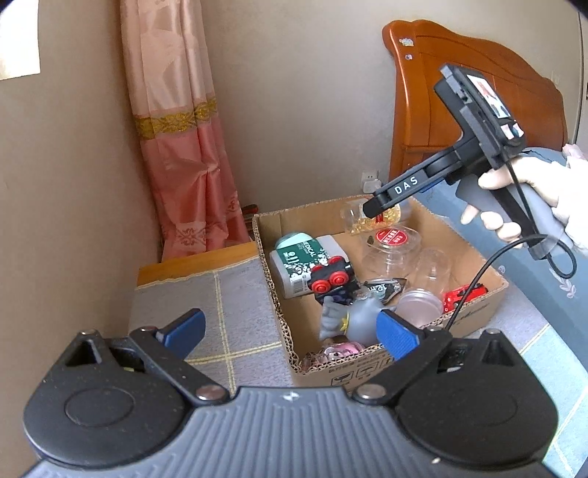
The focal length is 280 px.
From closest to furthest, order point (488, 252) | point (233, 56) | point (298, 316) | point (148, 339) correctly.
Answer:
point (148, 339), point (298, 316), point (488, 252), point (233, 56)

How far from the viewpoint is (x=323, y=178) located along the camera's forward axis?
3.781 ft

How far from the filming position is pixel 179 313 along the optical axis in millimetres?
329

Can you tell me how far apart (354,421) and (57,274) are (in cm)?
36.6

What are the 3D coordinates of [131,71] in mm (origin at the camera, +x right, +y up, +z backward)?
(-374, 409, -459)

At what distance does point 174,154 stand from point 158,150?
4.4 centimetres

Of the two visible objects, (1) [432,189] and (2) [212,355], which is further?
(1) [432,189]

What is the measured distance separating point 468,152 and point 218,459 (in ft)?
0.810

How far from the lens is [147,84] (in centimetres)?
48.2

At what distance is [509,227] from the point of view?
0.627ft

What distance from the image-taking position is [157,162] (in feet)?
2.040

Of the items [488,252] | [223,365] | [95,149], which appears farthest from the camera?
[488,252]

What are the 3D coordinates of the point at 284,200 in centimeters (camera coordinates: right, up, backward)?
(-2.8, 20.0, -116.6)

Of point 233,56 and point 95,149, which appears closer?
point 95,149

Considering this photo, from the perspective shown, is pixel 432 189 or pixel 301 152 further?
pixel 301 152

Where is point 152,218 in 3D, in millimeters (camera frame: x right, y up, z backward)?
(-397, 83, -710)

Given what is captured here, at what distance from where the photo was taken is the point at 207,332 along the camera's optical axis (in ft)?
0.998

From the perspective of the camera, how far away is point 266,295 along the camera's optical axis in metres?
0.354

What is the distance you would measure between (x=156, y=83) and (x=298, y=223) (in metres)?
0.471

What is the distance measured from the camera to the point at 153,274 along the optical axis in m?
0.392

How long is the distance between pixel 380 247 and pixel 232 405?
30.9 centimetres

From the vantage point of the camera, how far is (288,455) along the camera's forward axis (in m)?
0.041

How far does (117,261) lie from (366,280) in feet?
1.431
